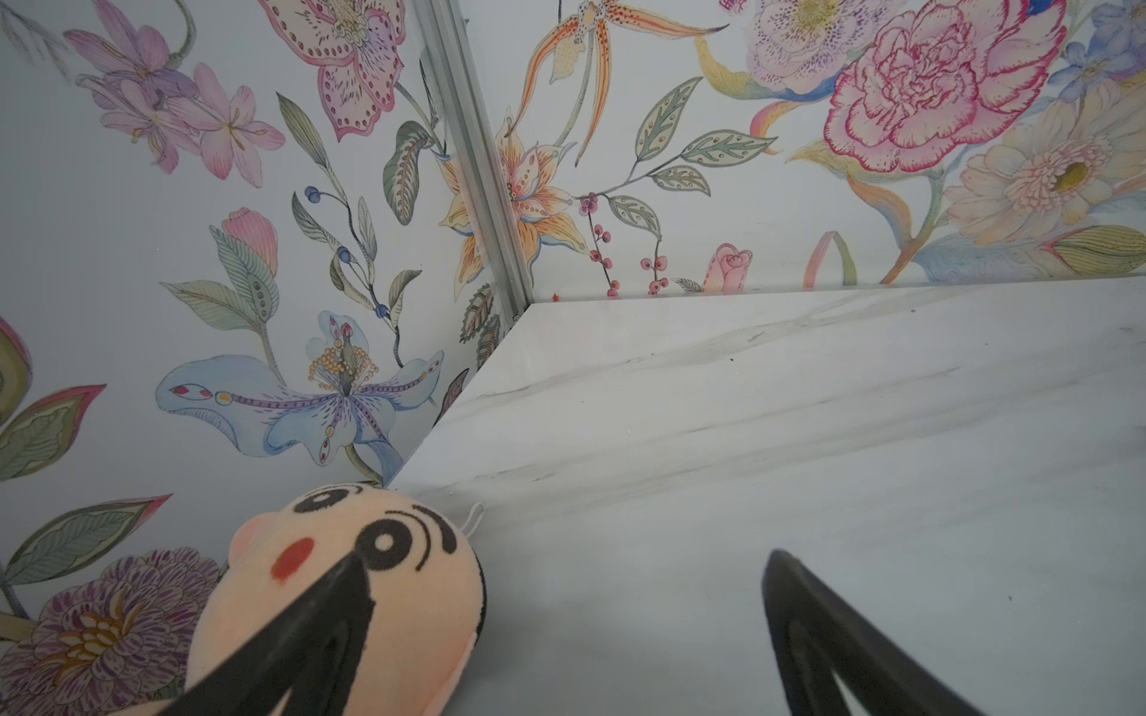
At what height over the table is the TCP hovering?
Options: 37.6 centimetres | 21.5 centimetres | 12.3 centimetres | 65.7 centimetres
12.3 centimetres
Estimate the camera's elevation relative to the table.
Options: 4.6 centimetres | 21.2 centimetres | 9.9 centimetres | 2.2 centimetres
21.2 centimetres
